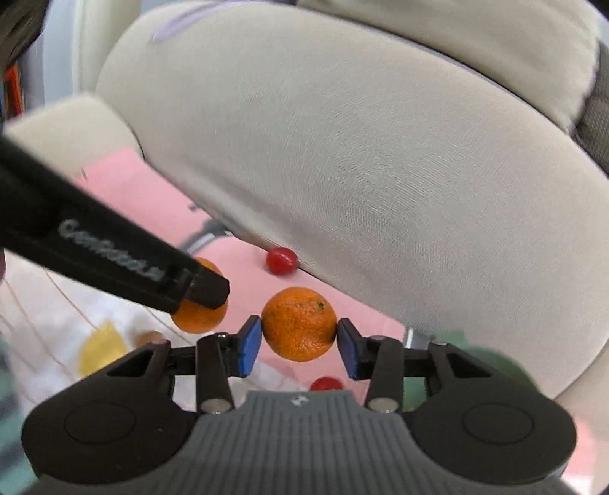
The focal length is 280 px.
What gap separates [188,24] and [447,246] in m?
0.454

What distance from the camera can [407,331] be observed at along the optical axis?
0.964ft

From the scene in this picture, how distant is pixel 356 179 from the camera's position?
0.903 feet

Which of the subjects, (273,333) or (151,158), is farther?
(151,158)

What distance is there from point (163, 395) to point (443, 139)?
0.288 meters

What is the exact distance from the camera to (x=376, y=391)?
0.208ft

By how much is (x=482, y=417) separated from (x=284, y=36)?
369 mm

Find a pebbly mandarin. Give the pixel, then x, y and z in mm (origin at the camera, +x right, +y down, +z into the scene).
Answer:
[299,324], at (-3, 32, 131)

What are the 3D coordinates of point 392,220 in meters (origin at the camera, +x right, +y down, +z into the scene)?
(0.086, -0.036, 0.274)

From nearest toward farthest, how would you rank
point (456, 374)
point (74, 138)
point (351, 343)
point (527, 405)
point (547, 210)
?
point (527, 405) < point (456, 374) < point (351, 343) < point (547, 210) < point (74, 138)

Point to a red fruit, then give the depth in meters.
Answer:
[326,384], 0.212 meters

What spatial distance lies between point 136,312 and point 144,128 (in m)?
0.304

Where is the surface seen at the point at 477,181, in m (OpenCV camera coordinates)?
(0.168, -0.074, 0.237)

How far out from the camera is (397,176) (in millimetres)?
261

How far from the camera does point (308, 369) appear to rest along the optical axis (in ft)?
0.769

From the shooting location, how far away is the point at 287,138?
285 millimetres

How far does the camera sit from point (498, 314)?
0.855 feet

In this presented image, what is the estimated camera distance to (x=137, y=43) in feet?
1.050

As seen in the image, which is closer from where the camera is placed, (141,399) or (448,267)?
(141,399)
